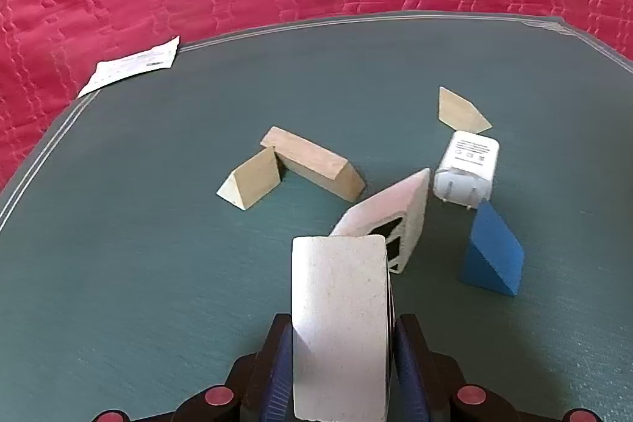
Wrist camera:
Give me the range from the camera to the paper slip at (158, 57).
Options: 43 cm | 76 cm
43 cm
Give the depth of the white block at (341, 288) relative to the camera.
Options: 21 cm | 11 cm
11 cm
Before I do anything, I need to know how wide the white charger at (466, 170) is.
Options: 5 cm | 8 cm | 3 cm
3 cm
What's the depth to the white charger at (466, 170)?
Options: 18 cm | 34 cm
18 cm
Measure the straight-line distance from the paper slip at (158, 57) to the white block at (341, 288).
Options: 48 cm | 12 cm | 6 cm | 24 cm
48 cm
